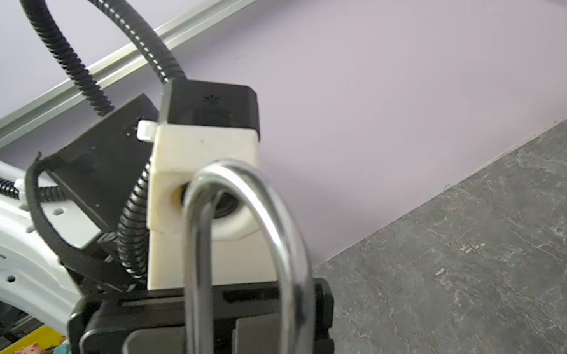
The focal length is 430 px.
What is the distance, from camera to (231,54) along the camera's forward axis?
2.207 ft

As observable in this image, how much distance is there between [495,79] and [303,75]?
1.035ft

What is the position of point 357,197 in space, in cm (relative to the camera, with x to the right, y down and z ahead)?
(13.1, 3.4, 74.3)

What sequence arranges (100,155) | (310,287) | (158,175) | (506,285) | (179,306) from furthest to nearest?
(506,285), (100,155), (179,306), (158,175), (310,287)

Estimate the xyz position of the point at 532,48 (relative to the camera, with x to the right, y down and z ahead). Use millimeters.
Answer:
(409, -205, 641)

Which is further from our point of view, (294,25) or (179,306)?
(294,25)

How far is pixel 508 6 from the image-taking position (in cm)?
62.3

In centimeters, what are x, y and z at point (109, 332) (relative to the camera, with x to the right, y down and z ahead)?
(-5.9, 5.3, 17.7)

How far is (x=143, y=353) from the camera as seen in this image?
0.17m

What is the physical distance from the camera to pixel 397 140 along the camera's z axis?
705mm

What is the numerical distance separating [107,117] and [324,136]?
493mm

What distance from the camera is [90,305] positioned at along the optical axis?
19.5 centimetres

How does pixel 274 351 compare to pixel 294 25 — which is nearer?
pixel 274 351

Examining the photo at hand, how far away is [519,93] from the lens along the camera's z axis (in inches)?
26.26

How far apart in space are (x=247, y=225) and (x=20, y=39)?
0.64 metres

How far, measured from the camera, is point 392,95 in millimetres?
679

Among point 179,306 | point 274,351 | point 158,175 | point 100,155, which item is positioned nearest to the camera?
point 158,175

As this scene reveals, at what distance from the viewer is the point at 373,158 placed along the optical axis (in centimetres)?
71.8

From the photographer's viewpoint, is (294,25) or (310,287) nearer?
(310,287)

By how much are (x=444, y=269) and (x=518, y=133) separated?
0.32 metres

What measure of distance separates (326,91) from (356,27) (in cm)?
10.1

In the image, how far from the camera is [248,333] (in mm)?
173

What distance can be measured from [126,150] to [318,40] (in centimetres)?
47.4
